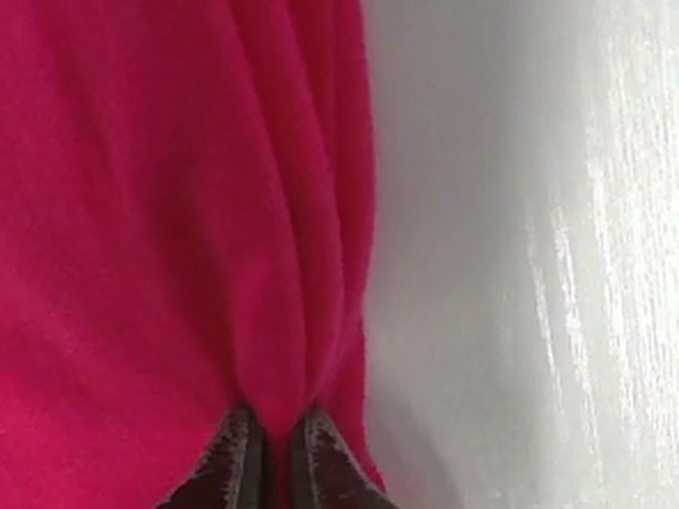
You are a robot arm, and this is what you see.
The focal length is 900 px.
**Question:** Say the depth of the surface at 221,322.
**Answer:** 5.8 in.

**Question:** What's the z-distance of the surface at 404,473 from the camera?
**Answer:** 6.6 in.

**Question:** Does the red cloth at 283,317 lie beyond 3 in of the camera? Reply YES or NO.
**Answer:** YES.

